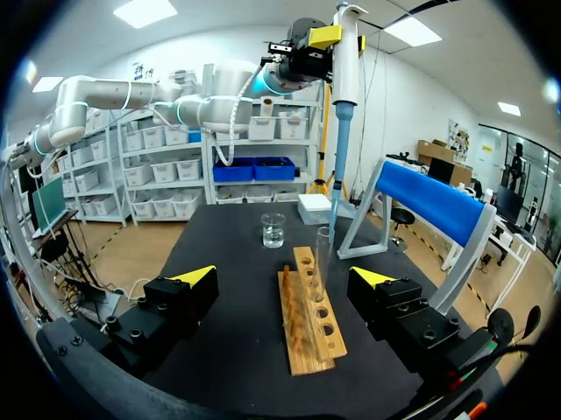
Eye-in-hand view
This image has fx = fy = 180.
Operator: What depth does the camera see the point at 304,328 at? (in feet)
Robot: 0.9 ft
Operator: Which is closer to the camera if you compare the point at 246,316 and the point at 211,65?
Robot: The point at 246,316
Operator: Guess how far the point at 342,106 is from the lens. (in feet)
Robot: 0.5 ft
